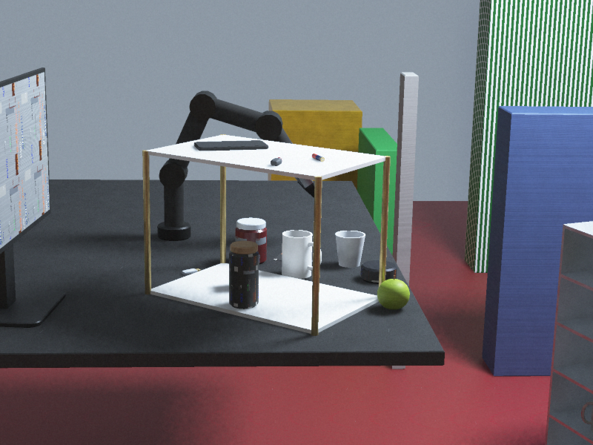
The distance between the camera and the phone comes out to 2.30 m.
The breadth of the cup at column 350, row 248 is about 0.06 m.
